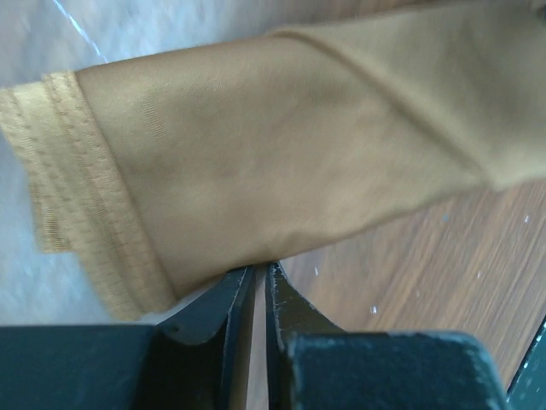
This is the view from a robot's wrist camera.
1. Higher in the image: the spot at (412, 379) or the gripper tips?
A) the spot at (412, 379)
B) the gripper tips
B
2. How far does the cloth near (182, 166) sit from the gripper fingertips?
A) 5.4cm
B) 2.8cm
A
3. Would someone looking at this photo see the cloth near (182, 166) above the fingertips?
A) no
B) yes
B
